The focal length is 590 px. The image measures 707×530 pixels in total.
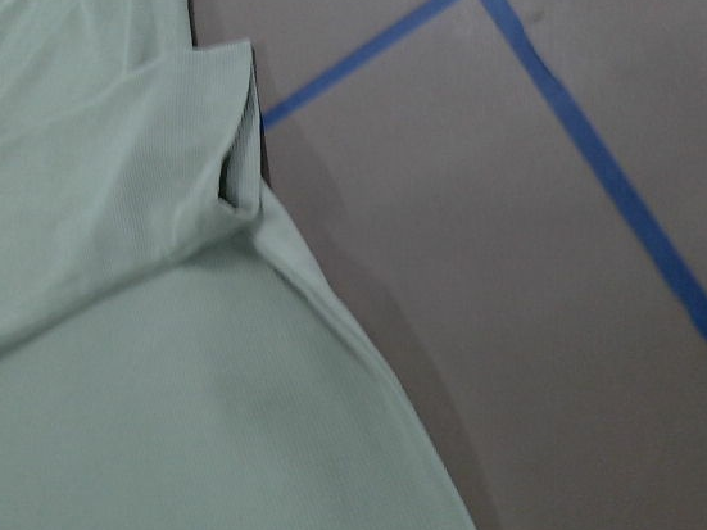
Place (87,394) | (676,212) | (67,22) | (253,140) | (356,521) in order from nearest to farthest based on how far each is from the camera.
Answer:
1. (676,212)
2. (356,521)
3. (253,140)
4. (87,394)
5. (67,22)

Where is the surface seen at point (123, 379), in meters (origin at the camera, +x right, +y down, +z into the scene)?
(-0.127, 0.063, 0.328)

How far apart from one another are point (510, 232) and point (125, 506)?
0.242m

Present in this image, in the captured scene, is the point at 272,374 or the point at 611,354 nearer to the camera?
the point at 611,354

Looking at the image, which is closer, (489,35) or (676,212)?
(676,212)

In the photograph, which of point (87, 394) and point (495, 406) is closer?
point (495, 406)

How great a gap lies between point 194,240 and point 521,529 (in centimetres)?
20.6

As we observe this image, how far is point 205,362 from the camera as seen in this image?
12.16 inches

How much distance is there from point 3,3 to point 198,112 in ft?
0.768

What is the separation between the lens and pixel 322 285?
287 millimetres

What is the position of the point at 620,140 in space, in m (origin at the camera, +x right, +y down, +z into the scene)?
(0.111, -0.052, 0.246)

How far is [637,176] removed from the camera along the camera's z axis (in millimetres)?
241

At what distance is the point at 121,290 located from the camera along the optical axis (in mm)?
339

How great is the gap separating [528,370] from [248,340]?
0.136 metres

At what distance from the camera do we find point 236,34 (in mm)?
338

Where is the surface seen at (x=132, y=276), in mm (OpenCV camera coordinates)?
(-124, 6, 333)

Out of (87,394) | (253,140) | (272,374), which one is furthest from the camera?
(87,394)

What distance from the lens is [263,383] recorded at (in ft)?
0.962

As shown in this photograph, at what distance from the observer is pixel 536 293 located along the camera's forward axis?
0.250 metres

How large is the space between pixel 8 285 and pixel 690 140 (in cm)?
38.3

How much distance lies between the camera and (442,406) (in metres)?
0.258

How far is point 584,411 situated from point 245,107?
0.735 ft

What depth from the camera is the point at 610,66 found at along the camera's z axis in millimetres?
252
